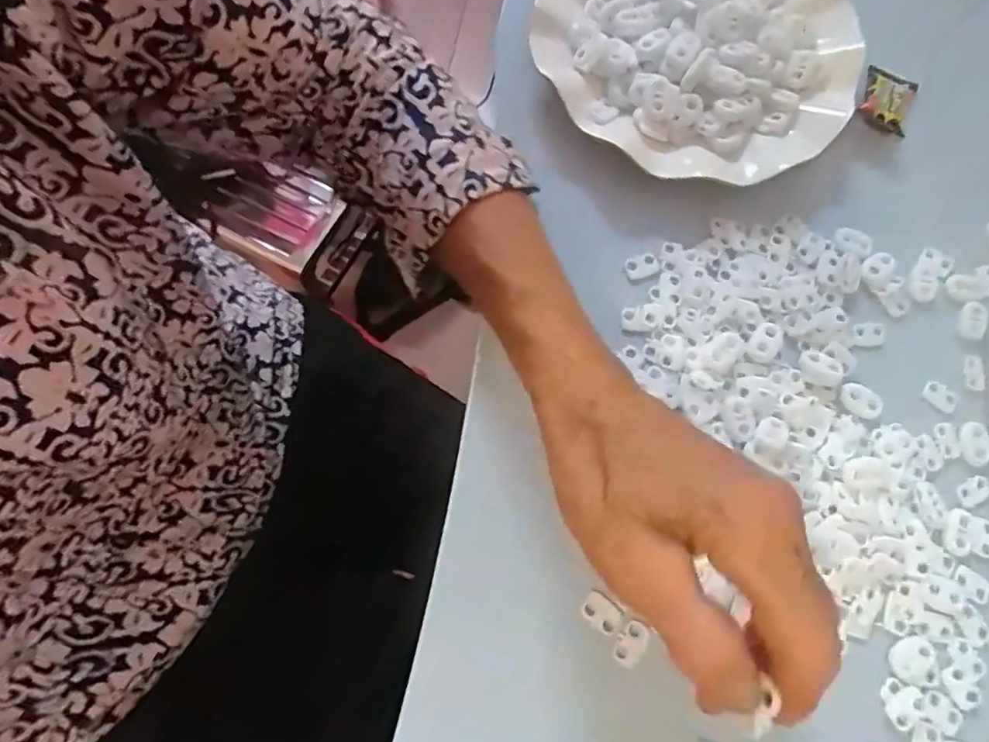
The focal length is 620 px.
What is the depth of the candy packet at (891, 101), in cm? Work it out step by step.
Edge pixels: (894, 74), (878, 130)
Physical size ≈ 3.4 cm
Size in pixels = √((894 − 878)² + (130 − 74)²) = 58 px
Depth = focal length × physical size / size in pixels = 620 × 3.4 / 58 = 36.3 cm
